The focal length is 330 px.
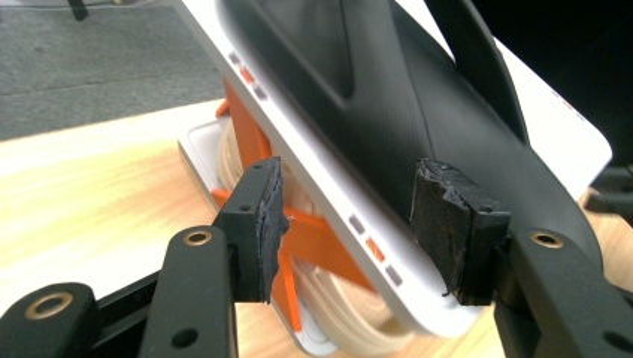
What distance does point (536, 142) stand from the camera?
0.227m

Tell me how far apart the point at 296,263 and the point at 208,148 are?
0.155m

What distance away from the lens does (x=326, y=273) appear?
23.8 cm

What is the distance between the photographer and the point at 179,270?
62mm

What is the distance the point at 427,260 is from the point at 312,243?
6.1 centimetres

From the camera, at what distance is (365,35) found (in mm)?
160

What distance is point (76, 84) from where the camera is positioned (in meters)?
1.051

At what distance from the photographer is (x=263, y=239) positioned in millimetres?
82

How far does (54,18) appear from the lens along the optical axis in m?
1.157

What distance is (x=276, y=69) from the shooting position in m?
0.170

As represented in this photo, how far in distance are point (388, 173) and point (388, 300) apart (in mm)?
56

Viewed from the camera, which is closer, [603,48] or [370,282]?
[370,282]

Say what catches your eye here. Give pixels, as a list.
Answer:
- black flip-flop [417, 112]

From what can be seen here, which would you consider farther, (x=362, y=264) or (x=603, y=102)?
(x=603, y=102)

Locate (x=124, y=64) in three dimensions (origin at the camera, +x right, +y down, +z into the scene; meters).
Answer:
(-0.686, -0.409, 1.149)

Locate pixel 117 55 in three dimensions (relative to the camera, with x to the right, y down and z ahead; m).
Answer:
(-0.719, -0.445, 1.159)

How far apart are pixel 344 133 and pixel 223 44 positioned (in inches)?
3.37

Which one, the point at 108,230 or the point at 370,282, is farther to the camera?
the point at 108,230
